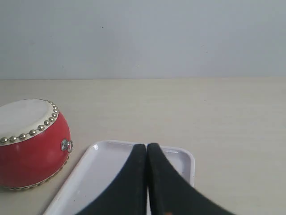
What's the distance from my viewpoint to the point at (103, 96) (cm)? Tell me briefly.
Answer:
The z-distance from the camera to the point at (103, 96) is 63.0 cm.
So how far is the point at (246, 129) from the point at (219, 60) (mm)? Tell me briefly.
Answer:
The distance separating the point at (246, 129) and the point at (219, 60) is roughly 267 mm.
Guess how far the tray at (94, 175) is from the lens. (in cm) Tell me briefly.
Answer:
In camera coordinates, the tray at (94, 175) has a depth of 36.9 cm.
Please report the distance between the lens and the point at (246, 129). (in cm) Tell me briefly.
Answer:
The z-distance from the camera to the point at (246, 129) is 45.5 cm.
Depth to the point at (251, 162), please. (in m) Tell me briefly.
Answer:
The camera sees the point at (251, 162) at a depth of 0.376 m.
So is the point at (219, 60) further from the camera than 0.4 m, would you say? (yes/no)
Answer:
Yes
